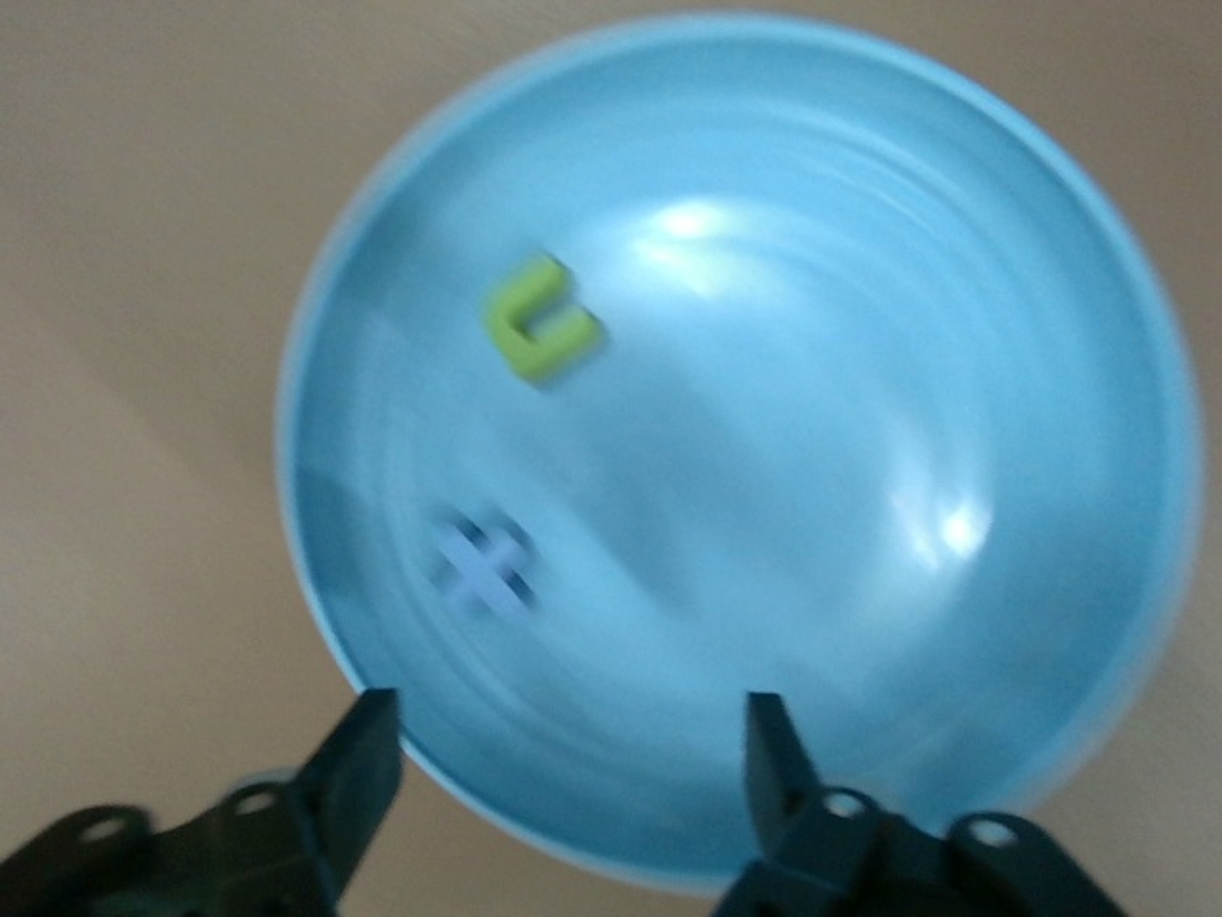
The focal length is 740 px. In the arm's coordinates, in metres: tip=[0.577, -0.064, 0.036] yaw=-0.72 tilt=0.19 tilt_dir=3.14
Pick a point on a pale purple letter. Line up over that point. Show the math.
Pale purple letter: pixel (485, 562)
Spot straight below the gripper: (598, 667)
Error right in the picture ≈ -0.029 m
Error up in the picture ≈ 0.030 m
Picture right, in the arm's axes = (cos(yaw), sin(yaw)) = (cos(-0.72), sin(-0.72)) = (0.752, -0.659)
Picture up, in the arm's axes = (-sin(yaw), cos(yaw)) = (0.659, 0.752)
Move = error right × picture right + error up × picture up = -0.029 × (0.752, -0.659) + 0.030 × (0.659, 0.752) = (-0.002, 0.042) m
New position = tip + move = (0.577, -0.064) + (-0.002, 0.042) = (0.575, -0.022) m
Distance to move = √((-0.002)² + 0.042²) = 0.042 m
Already lined up (within 0.02 m)? 0.042 ≥ 0.02, so no
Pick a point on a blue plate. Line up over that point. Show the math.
Blue plate: pixel (860, 381)
Spot straight below the gripper: (598, 667)
Error right in the picture ≈ 0.064 m
Error up in the picture ≈ 0.077 m
Picture right, in the arm's axes = (cos(yaw), sin(yaw)) = (cos(-0.72), sin(-0.72)) = (0.752, -0.659)
Picture up, in the arm's axes = (-sin(yaw), cos(yaw)) = (0.659, 0.752)
Move = error right × picture right + error up × picture up = 0.064 × (0.752, -0.659) + 0.077 × (0.659, 0.752) = (0.099, 0.016) m
New position = tip + move = (0.577, -0.064) + (0.099, 0.016) = (0.676, -0.048) m
Distance to move = √(0.099² + 0.016²) = 0.100 m
Already lined up (within 0.02 m)? 0.100 ≥ 0.02, so no
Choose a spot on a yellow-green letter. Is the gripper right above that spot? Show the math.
Yellow-green letter: pixel (512, 333)
Spot straight below the gripper: (598, 667)
Error right in the picture ≈ -0.018 m
Error up in the picture ≈ 0.090 m
Picture right, in the arm's axes = (cos(yaw), sin(yaw)) = (cos(-0.72), sin(-0.72)) = (0.752, -0.659)
Picture up, in the arm's axes = (-sin(yaw), cos(yaw)) = (0.659, 0.752)
Move = error right × picture right + error up × picture up = -0.018 × (0.752, -0.659) + 0.090 × (0.659, 0.752) = (0.046, 0.080) m
New position = tip + move = (0.577, -0.064) + (0.046, 0.080) = (0.623, 0.016) m
Distance to move = √(0.046² + 0.080²) = 0.092 m
Lined up (within 0.02 m)? 0.092 ≥ 0.02, so no
